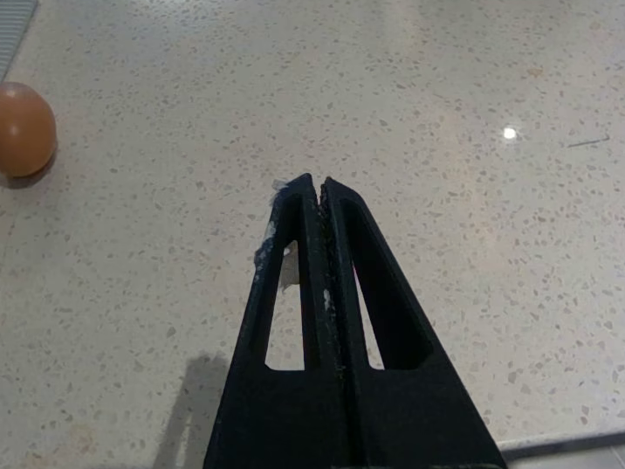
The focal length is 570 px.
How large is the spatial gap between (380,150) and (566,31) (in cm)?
16.0

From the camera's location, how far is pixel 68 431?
0.245 m

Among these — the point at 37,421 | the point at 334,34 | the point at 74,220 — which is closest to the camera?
the point at 37,421

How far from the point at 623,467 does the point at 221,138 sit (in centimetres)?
25.5

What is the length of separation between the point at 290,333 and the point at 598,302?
0.148m

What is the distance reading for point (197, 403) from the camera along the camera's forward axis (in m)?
0.253

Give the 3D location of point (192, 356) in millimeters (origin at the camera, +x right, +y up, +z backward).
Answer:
(-57, -58, -264)

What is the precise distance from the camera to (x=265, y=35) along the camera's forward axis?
14.83 inches

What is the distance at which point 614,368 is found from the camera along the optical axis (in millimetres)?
265

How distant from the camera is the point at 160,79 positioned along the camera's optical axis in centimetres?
35.7

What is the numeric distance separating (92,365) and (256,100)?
0.603ft

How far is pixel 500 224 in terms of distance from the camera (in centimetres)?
30.3

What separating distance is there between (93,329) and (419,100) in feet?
0.749

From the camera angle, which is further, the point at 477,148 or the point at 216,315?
the point at 477,148

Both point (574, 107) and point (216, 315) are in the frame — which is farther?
point (574, 107)

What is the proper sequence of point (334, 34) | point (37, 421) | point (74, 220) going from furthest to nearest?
point (334, 34) → point (74, 220) → point (37, 421)

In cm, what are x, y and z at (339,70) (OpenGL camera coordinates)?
(1.6, 10.5, -36.0)

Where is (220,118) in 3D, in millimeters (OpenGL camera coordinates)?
(-57, 71, -340)

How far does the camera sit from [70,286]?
282 millimetres

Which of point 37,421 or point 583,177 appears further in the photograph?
point 583,177

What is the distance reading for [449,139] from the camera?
0.331 m

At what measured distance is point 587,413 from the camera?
0.254 m

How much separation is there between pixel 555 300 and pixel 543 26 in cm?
19.8
